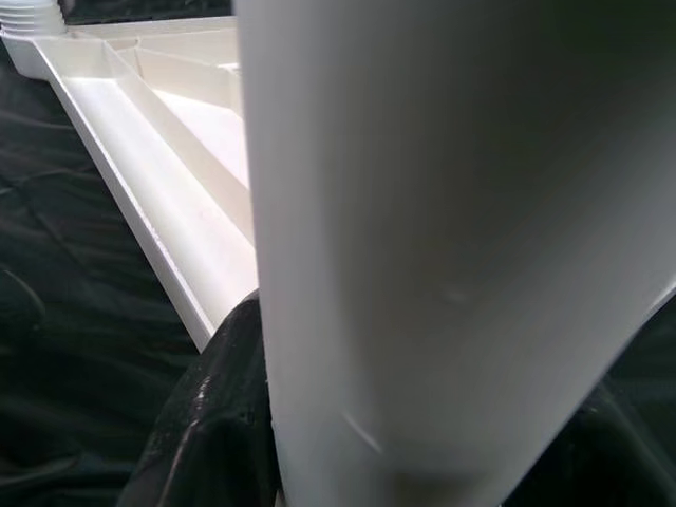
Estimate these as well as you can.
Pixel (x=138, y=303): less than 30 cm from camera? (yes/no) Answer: yes
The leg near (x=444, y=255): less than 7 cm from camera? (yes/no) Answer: yes
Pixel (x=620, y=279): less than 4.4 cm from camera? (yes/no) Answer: no
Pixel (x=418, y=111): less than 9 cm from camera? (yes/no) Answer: yes
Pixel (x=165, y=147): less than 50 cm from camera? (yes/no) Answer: yes
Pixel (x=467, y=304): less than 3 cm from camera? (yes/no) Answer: no
